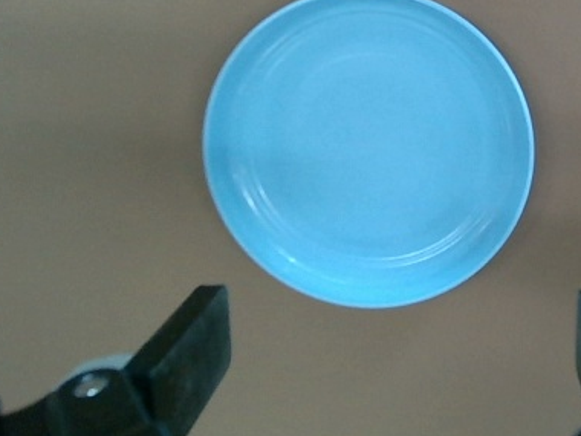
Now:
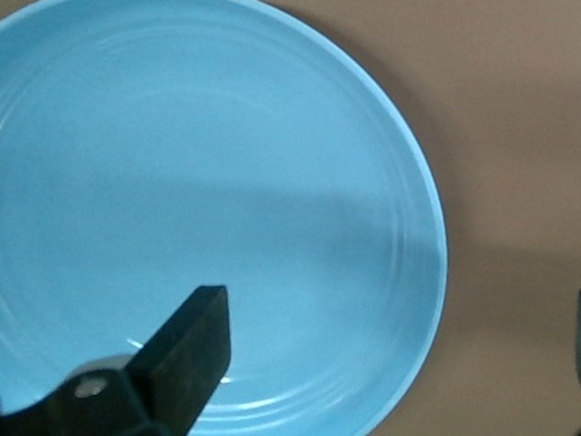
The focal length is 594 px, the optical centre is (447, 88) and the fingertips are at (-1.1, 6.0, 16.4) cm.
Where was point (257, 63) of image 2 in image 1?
[419, 38]
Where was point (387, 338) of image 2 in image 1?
[477, 231]
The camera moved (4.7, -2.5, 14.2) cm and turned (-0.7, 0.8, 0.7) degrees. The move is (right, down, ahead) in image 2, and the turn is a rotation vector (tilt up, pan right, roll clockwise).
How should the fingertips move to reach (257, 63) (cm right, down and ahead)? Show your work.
In image 1: (419, 38)
Lens distortion: small
Corrected for the turn = (419, 38) rotated by (0.7, -0.8, -0.7) degrees = (410, 31)
Parallax in x = 410 - 257 = 153 px
Pixels from centre = 410 - 447 = -37 px
Depth = (focal length * move right - pixels from centre * move ahead) / parallax = (594 * 4.7 - (-37) * 14.2) / 153 = (2791.8 - (-525.4)) / 153 = 3317.2 / 153 = 21.7 cm
Right of the camera = (x - centre x) * depth / focal length = (257 - 447) * 21.7 / 594 = -6.9 cm
Down from the camera = (y - centre y) * depth / focal length = (63 - 88) * 21.7 / 594 = -0.9 cm
From the fingertips = (right, down, depth) - fingertips = (-6.9, -0.9, 21.7) - (-1.1, 6.0, 16.4) = (-5.8, -6.9, 5.3) cm
Between the fingers? no
